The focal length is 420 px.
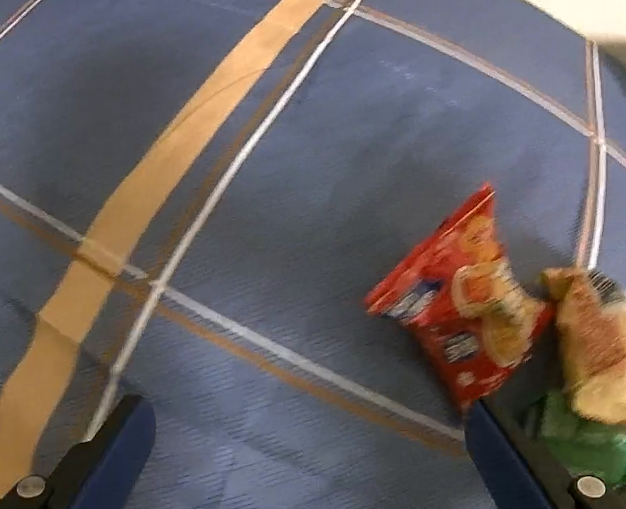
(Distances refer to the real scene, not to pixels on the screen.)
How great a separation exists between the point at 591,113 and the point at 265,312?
0.28 m

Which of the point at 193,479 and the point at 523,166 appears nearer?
the point at 193,479

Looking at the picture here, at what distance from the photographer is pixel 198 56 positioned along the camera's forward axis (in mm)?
221

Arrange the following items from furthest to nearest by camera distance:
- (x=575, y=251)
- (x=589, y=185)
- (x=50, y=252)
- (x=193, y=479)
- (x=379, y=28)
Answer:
(x=379, y=28)
(x=589, y=185)
(x=575, y=251)
(x=50, y=252)
(x=193, y=479)

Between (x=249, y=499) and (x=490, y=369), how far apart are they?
10.9cm

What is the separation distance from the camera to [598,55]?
29.7cm

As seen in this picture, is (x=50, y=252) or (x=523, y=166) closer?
(x=50, y=252)

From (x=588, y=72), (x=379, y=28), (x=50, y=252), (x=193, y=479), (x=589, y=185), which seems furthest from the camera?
(x=588, y=72)

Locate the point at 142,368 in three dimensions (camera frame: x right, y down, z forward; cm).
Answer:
(-6.9, 4.5, 15.6)

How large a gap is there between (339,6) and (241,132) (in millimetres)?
133

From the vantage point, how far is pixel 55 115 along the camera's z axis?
0.20m

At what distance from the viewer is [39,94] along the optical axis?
201 millimetres

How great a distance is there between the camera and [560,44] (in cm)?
28.7

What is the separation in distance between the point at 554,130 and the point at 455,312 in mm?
178

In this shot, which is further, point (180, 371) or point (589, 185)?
point (589, 185)

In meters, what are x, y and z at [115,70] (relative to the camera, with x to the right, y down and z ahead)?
(-0.115, -0.111, 0.212)

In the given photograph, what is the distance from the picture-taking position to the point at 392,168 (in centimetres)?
20.7

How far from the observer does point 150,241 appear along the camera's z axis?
17.7 cm

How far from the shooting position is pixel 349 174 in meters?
0.20

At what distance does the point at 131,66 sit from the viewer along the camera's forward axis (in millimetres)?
214

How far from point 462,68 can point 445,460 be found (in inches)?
9.11

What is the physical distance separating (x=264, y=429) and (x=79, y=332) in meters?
0.09

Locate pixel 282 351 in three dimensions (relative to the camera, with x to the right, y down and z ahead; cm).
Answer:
(-1.2, 3.9, 16.7)
